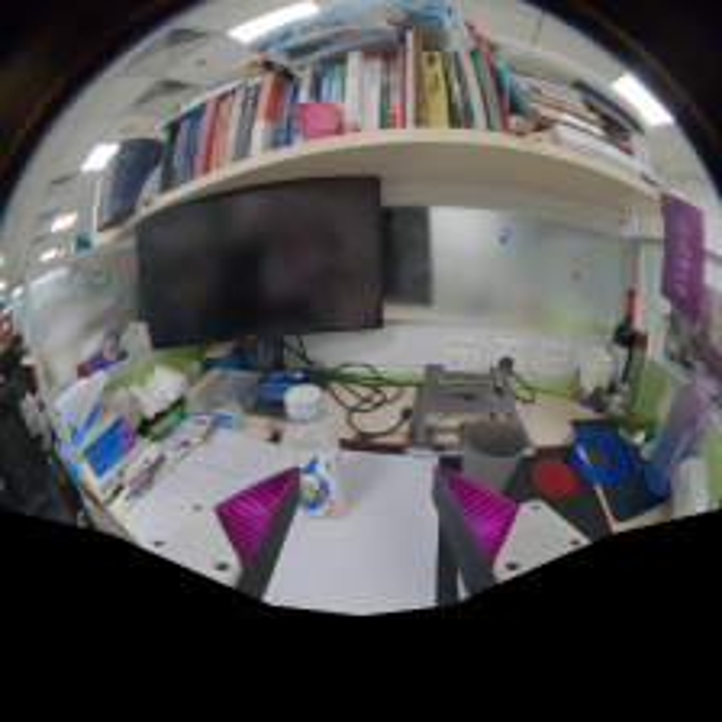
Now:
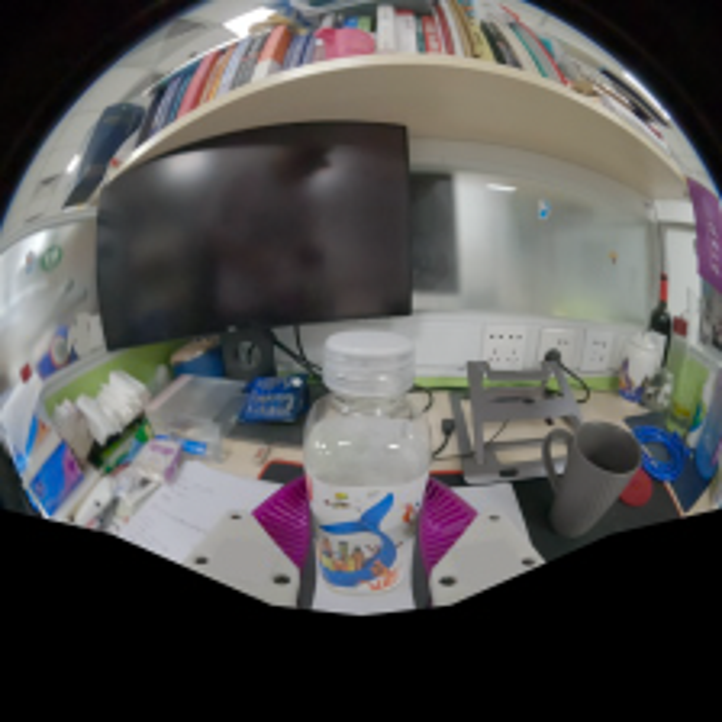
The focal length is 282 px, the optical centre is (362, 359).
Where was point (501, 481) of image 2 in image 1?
[431, 455]
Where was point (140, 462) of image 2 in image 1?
[183, 430]
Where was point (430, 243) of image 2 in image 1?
[403, 267]
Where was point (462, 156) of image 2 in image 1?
[431, 191]
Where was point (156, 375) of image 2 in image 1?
[191, 367]
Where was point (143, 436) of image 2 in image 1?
[183, 413]
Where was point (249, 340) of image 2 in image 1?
[265, 343]
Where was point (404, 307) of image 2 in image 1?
[378, 322]
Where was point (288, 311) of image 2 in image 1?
[291, 324]
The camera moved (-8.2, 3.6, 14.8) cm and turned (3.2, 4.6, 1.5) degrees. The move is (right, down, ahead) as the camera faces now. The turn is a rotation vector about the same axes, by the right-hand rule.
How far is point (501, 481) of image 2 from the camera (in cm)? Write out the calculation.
Match in image 1: (431, 455)
Lens distortion: too large to triangulate
Depth by eye: about 28.0 cm
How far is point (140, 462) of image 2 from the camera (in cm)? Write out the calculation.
Match in image 1: (183, 430)
Lens distortion: too large to triangulate
Depth by eye: about 26.5 cm
